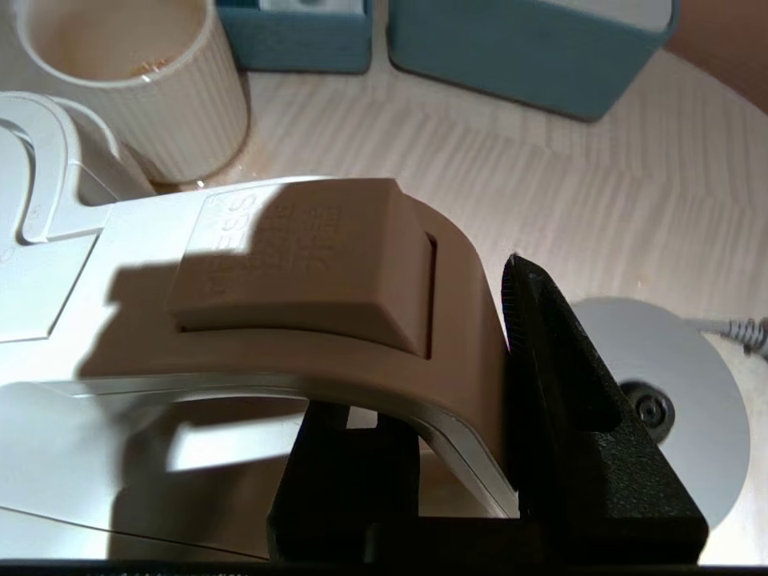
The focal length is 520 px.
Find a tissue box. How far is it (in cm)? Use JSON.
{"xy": [530, 50], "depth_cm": 31.6}
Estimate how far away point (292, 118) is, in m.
0.35
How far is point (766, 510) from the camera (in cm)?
28.7
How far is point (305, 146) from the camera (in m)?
0.34
